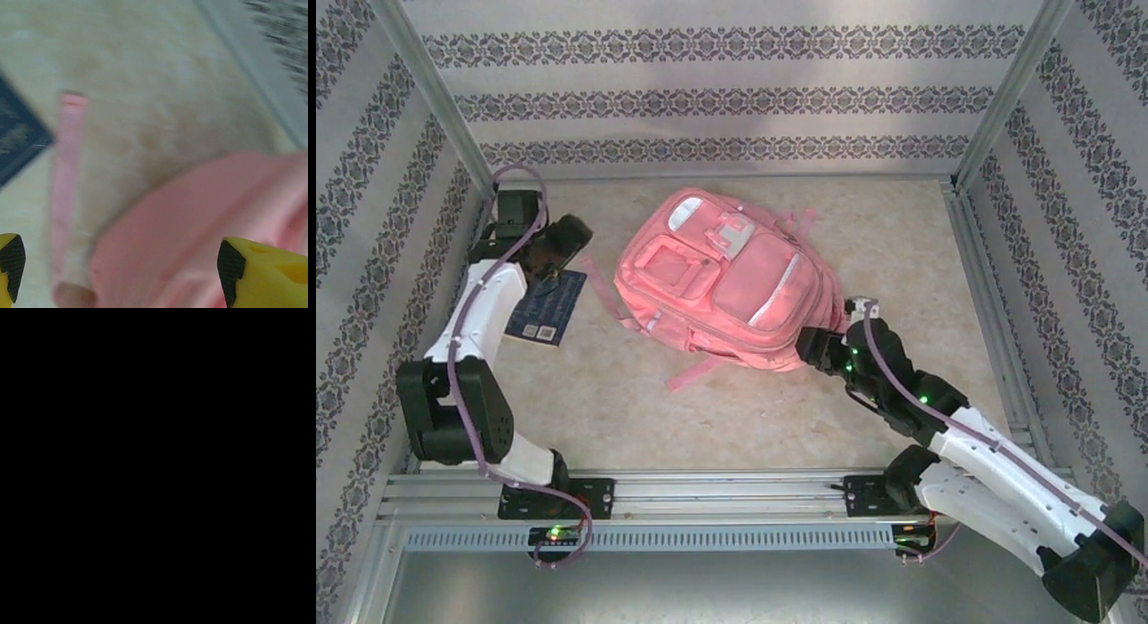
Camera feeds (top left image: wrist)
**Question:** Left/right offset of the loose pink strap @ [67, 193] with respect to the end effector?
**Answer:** left by 6 cm

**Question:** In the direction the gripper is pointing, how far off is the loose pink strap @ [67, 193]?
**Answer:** approximately 15 cm

